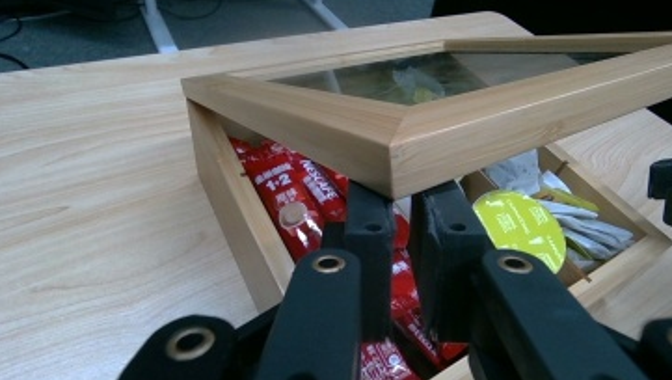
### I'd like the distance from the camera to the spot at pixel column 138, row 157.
About 324 mm from the camera.

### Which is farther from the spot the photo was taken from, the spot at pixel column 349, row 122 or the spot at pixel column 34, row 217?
Looks like the spot at pixel column 34, row 217.

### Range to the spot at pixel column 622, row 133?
446 mm from the camera.

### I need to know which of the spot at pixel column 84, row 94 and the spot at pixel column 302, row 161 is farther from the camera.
The spot at pixel column 84, row 94, I'd say.

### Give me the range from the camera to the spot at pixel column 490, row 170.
271 mm, roughly.

